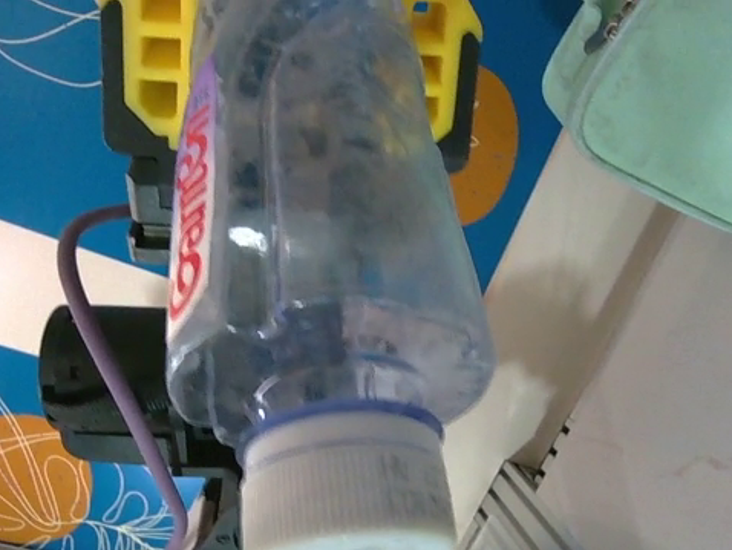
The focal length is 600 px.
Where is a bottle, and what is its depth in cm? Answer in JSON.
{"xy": [328, 334], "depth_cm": 8.7}
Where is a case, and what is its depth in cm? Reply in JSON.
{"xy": [699, 97], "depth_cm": 41.3}
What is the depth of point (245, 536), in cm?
8.8
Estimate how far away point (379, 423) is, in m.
0.085
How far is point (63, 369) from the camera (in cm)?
24.1
